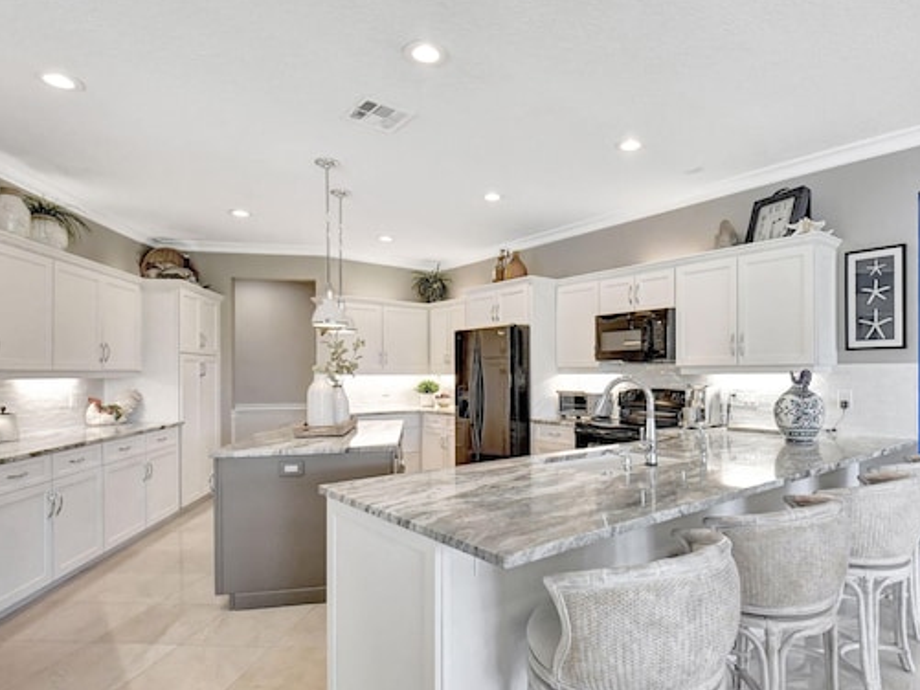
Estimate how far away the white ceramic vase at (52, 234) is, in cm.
380.9
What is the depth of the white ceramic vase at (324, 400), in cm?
362.3
